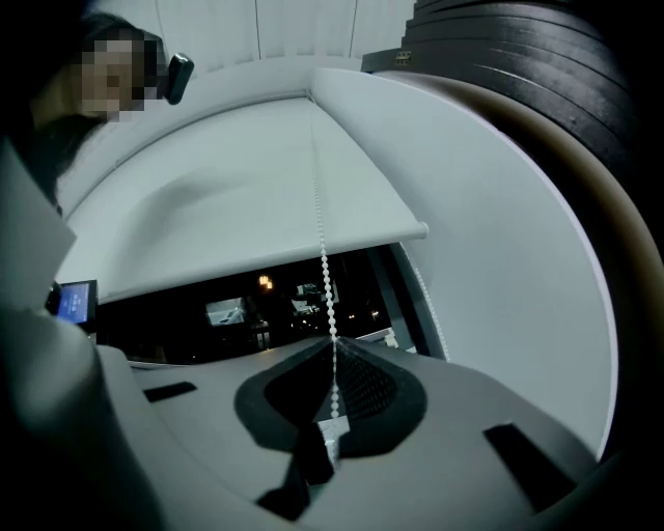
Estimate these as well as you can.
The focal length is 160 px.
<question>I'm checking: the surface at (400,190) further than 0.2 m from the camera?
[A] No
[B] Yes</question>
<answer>B</answer>
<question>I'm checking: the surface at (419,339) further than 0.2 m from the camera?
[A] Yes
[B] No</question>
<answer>A</answer>
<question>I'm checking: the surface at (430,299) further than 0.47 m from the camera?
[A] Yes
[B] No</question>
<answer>B</answer>
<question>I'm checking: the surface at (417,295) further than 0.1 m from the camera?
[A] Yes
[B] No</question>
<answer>A</answer>
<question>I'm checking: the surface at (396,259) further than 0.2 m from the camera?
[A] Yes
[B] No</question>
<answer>A</answer>
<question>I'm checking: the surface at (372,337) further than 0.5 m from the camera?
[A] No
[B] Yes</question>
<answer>A</answer>
